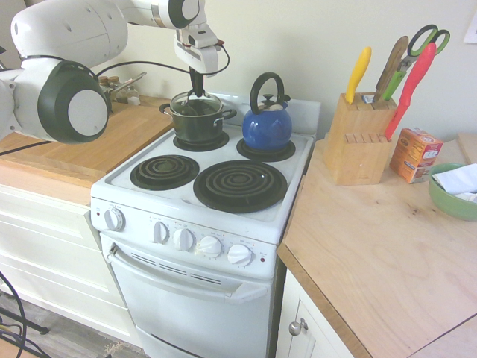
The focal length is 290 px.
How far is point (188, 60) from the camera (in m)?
0.840
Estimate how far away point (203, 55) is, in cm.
74.9
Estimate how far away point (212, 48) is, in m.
0.760
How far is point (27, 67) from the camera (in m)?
0.416
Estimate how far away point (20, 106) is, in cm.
39.8
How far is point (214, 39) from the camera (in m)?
0.749
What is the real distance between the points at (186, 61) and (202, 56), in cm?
12.5
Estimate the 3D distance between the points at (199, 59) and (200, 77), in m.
0.084
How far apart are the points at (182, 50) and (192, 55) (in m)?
0.062
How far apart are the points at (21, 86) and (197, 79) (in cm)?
52.5
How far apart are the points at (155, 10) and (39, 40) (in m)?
0.316
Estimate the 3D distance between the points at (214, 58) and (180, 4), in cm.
15.9
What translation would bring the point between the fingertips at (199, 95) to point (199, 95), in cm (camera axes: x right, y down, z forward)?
0.2, 0.1, -1.2
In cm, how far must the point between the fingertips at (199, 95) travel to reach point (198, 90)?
2.8
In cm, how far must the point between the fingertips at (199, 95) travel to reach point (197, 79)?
6.8
